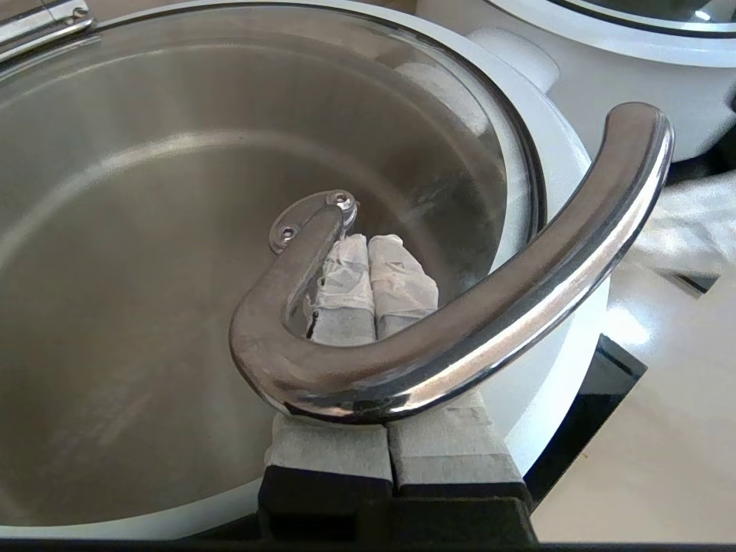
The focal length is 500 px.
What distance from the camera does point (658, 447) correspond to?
342 mm

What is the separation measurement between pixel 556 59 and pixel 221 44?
242 mm

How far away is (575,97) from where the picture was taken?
0.388 metres

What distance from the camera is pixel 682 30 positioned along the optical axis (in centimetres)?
36.9

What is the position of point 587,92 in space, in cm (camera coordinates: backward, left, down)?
(-38.4, -16.2, -13.6)

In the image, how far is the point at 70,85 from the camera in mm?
304

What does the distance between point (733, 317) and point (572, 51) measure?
0.776 ft

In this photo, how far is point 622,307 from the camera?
38.9 centimetres

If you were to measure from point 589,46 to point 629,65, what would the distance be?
32 millimetres

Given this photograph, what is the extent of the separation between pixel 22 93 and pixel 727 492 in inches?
20.02

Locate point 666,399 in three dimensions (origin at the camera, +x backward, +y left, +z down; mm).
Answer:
(-360, -206, 86)

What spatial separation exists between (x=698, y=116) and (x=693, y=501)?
0.282m

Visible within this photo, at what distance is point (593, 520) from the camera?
311mm

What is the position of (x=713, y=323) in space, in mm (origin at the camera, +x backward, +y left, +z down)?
(-398, -261, 36)

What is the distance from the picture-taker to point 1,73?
0.286 meters

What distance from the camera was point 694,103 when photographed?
0.396 meters

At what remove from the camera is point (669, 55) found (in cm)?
35.9

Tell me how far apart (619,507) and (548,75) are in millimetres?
299
